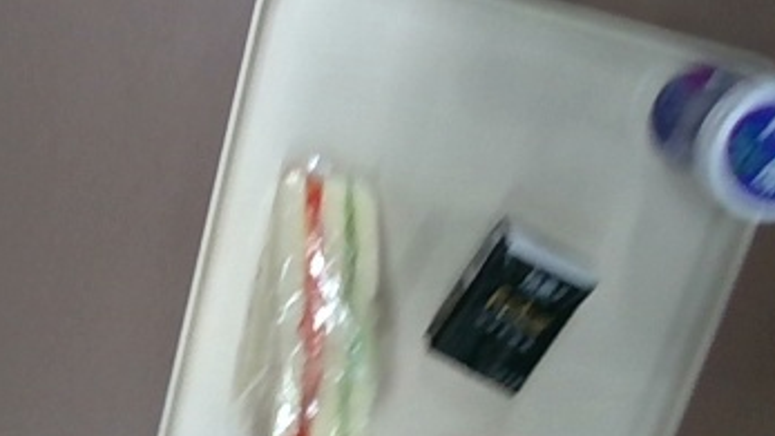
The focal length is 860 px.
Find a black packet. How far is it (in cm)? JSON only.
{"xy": [508, 305], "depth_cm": 41.8}
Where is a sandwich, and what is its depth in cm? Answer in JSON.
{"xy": [320, 327], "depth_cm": 42.9}
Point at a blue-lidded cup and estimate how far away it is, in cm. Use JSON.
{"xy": [771, 146], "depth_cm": 34.3}
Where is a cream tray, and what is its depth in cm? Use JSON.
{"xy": [367, 63], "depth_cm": 41.6}
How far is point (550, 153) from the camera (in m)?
0.429
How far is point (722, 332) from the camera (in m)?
0.455
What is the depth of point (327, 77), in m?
0.418
